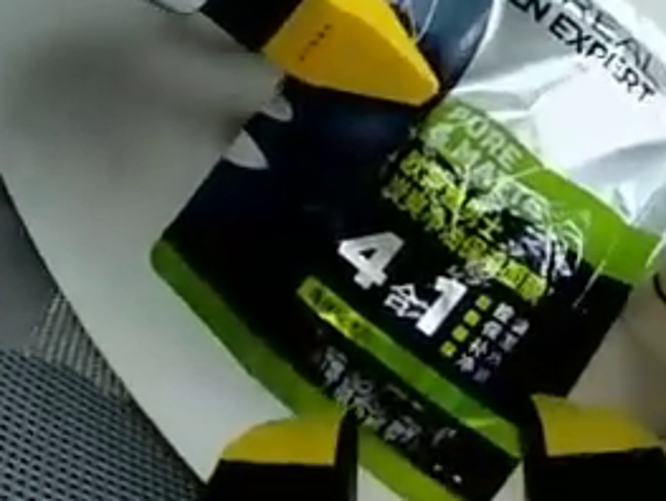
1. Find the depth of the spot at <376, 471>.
The depth is 12.3 centimetres.
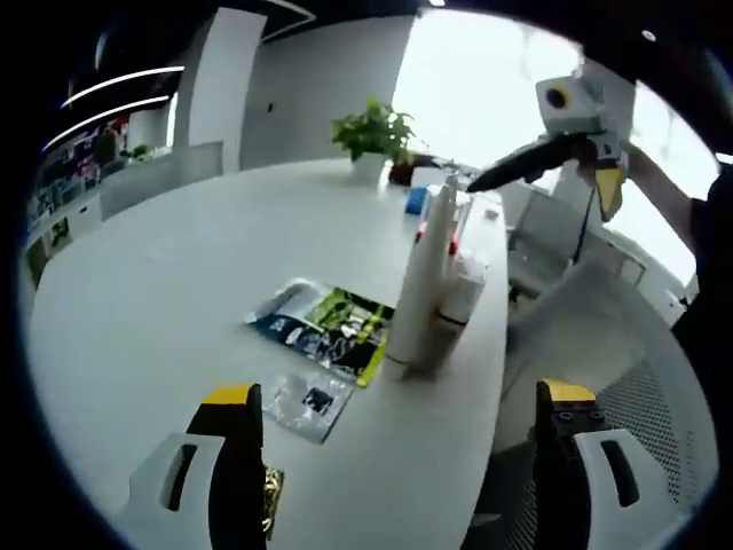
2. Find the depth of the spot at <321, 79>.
The depth is 186.1 centimetres.
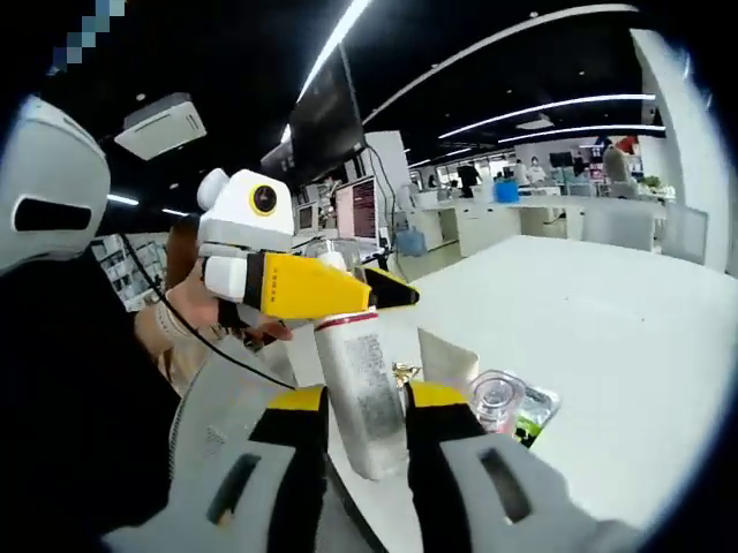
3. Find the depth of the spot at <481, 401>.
The depth is 12.7 centimetres.
